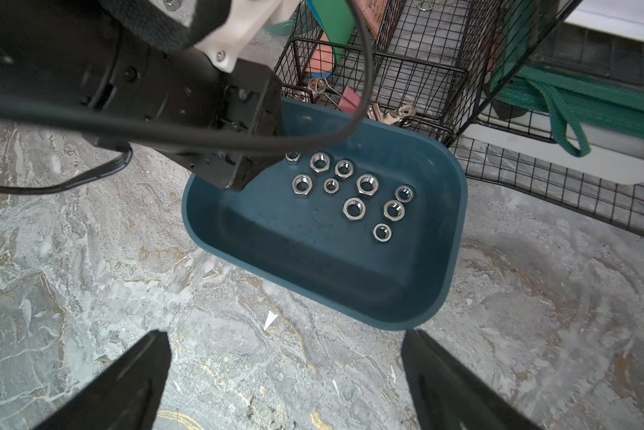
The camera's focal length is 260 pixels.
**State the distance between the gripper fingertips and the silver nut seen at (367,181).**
23.1 centimeters.

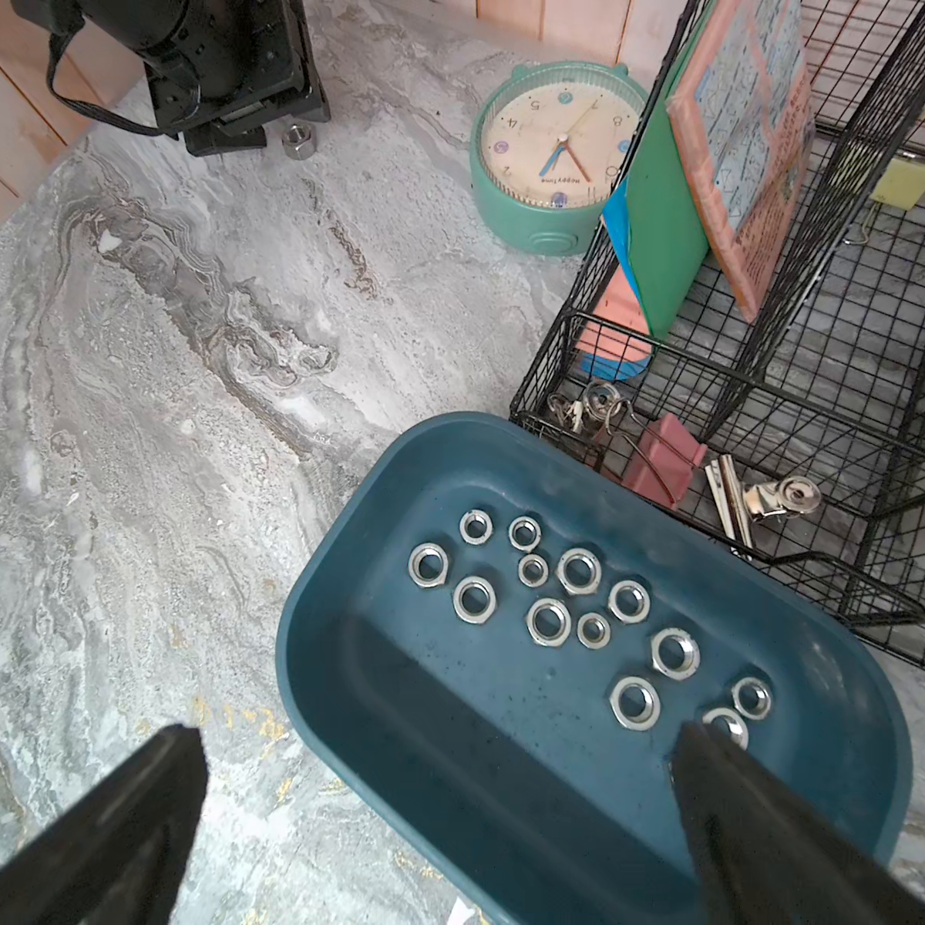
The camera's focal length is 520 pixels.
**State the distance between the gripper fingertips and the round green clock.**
38.0 centimeters.

